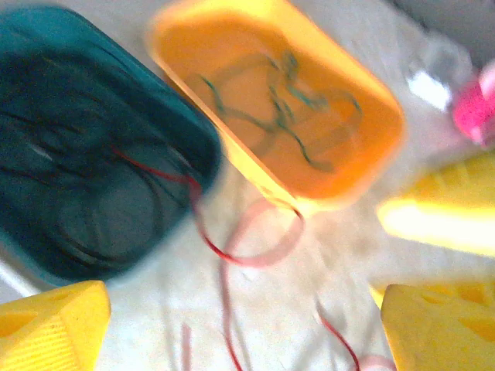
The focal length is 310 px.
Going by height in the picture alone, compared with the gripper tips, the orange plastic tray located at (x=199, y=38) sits higher.
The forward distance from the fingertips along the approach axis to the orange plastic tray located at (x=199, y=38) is 0.31 meters.
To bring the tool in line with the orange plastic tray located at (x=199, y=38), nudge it left.
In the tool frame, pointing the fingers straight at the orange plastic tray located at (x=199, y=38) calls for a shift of 0.05 meters left and 0.07 meters up.
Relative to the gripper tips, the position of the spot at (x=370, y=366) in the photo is lower.
